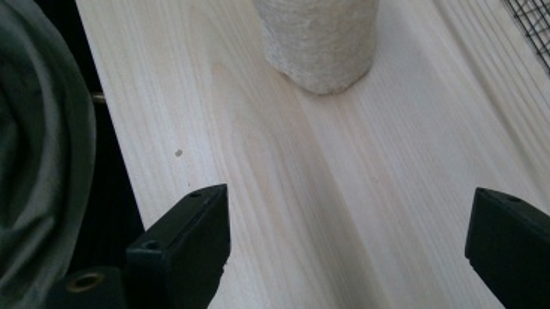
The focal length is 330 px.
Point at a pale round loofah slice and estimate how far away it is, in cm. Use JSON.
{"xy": [320, 32], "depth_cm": 13.7}
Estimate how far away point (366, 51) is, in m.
0.169
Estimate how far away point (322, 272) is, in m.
0.171
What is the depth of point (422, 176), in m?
0.178
